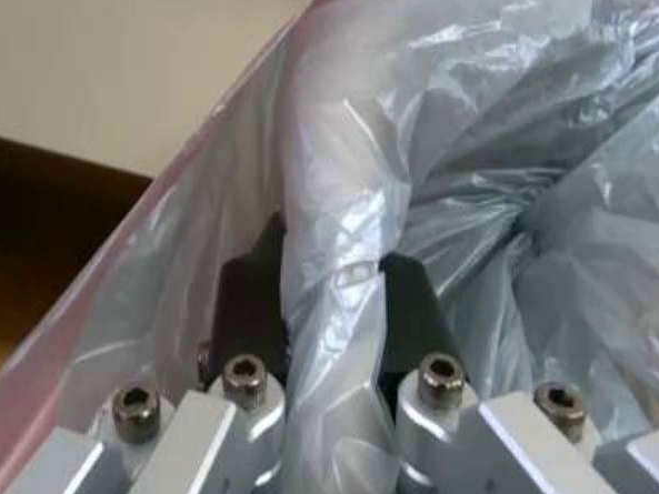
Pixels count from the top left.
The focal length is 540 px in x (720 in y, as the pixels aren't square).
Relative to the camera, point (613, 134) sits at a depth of 16.0 centimeters.
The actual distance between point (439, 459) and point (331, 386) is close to 2.0 centimeters.
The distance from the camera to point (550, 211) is 16.7 centimeters.
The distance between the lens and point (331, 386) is 9.8 centimeters.
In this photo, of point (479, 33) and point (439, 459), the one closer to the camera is point (439, 459).
